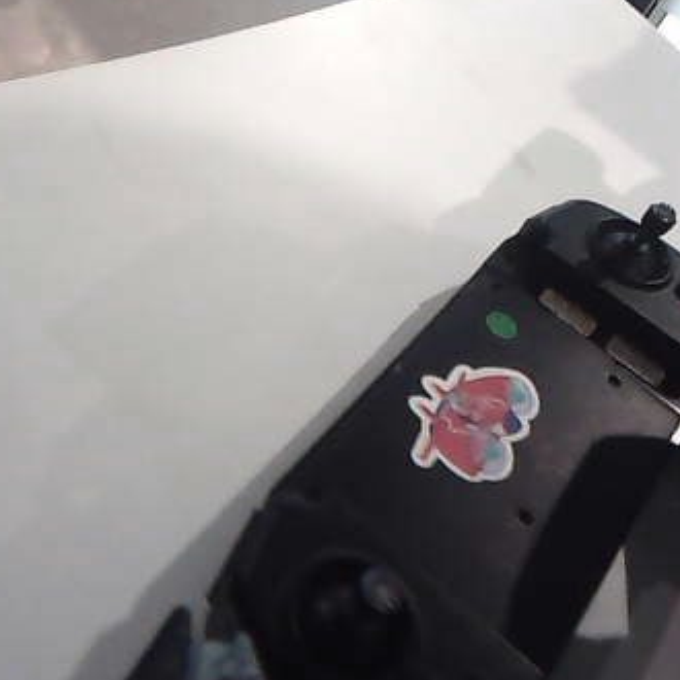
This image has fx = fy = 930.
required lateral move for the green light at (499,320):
right
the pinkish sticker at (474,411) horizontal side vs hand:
right
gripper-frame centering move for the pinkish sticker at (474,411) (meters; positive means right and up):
0.065, -0.099
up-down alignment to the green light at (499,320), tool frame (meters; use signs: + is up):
-0.090
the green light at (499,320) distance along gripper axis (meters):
0.206
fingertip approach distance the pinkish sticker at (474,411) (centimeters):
16.9
